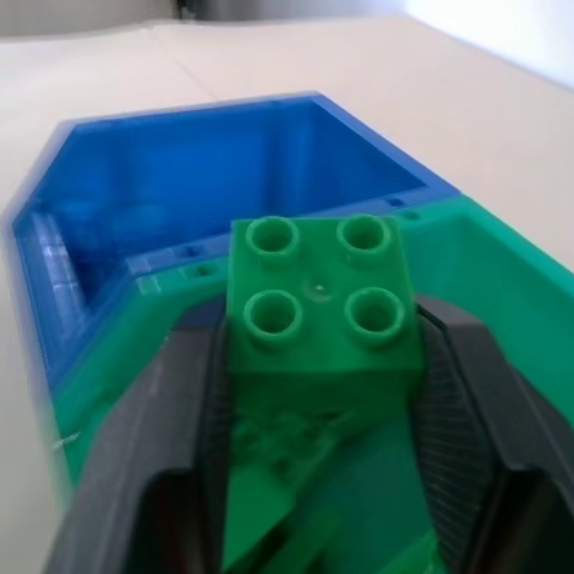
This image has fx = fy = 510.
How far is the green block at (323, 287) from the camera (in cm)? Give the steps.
Real span ~ 3.5 cm
Opposite edges: (322, 218), (327, 414)
Span in the image = sqrt((327 - 322)**2 + (414 - 218)**2) = 196 px
Depth = focal length * real span / span in the image = 510 * 3.5 / 196 = 9.1 cm
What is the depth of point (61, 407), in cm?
16.0
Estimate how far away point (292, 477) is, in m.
0.156
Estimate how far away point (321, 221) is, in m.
0.094
